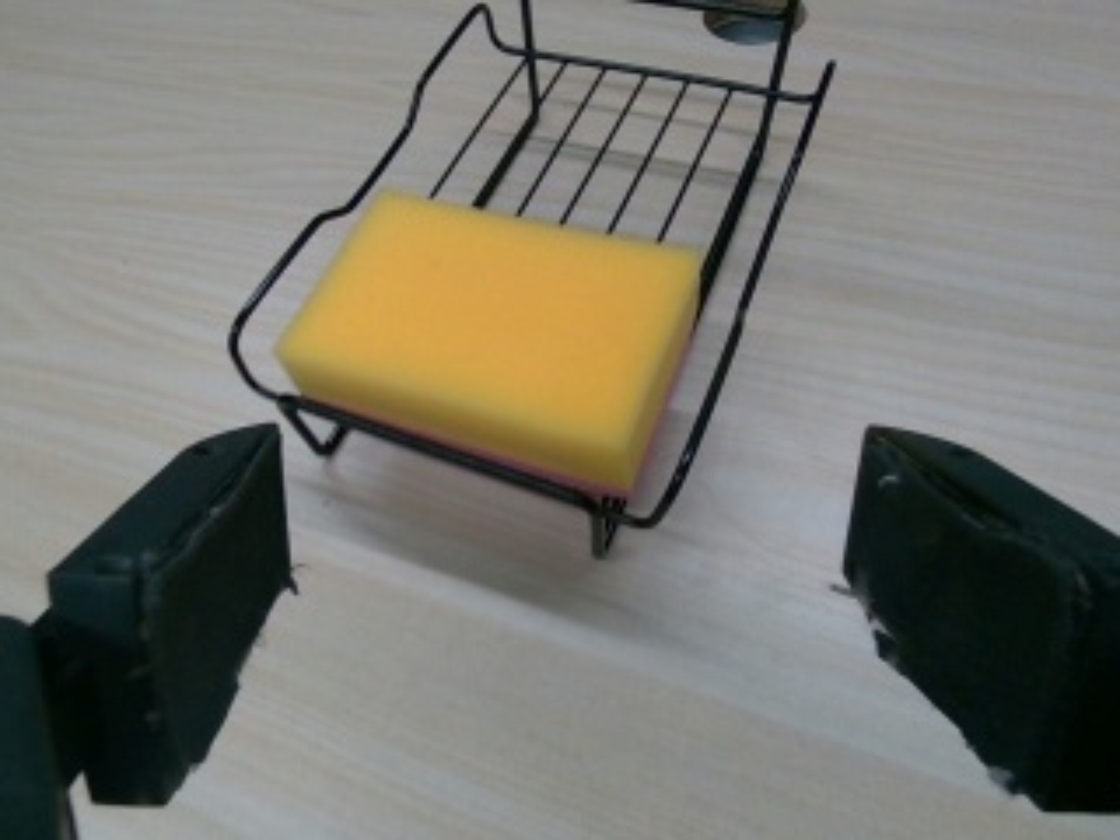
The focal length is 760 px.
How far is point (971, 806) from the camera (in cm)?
19.4
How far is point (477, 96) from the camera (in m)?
0.369
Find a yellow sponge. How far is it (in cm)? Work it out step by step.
Pixel: (488, 330)
Edges: (332, 269), (671, 381)
Apparent size = √((671 − 332)² + (381 − 269)²) = 357 px
True size ≈ 10.7 cm
Depth = focal length × true size / apparent size = 760 × 10.7 / 357 = 22.8 cm
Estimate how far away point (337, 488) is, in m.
0.269
